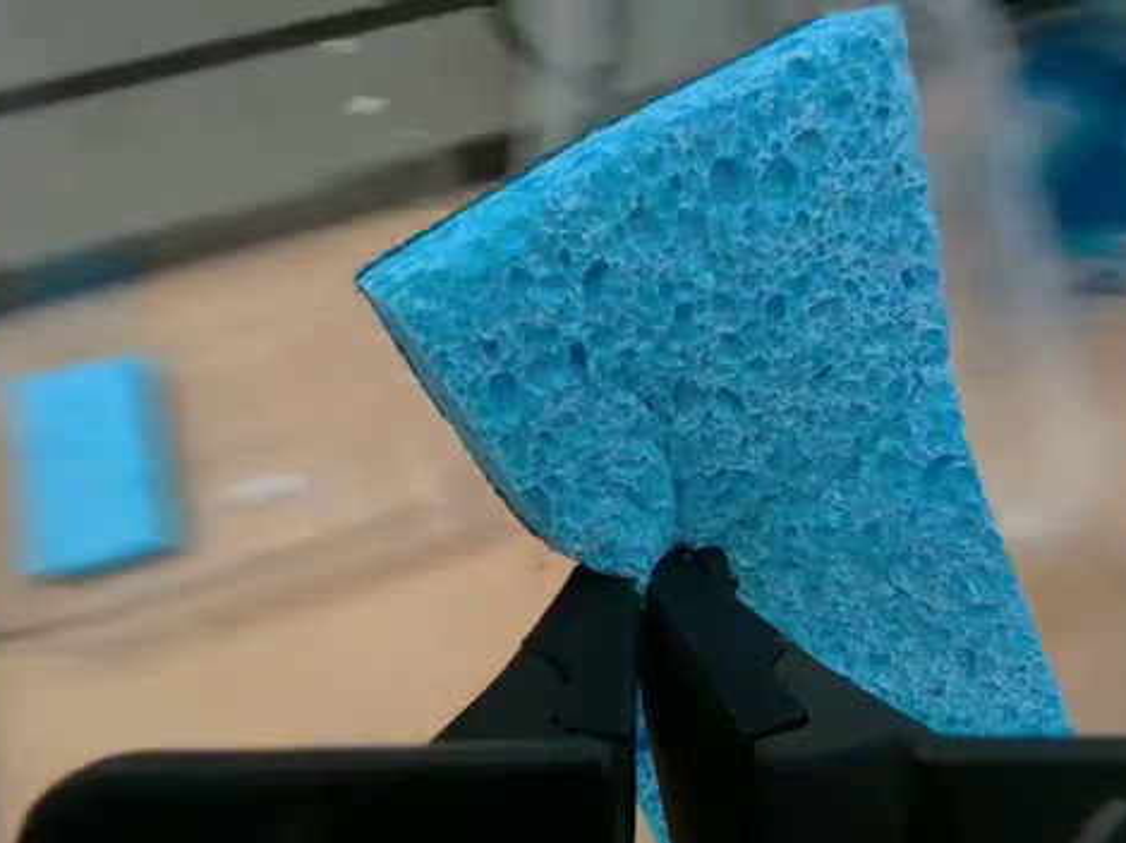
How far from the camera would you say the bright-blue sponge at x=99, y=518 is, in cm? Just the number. 35.3
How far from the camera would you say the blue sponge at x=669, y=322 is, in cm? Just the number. 9.3
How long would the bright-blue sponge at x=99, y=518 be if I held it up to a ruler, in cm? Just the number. 10.0
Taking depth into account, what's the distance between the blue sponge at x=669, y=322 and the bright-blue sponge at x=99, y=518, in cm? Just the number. 34.5
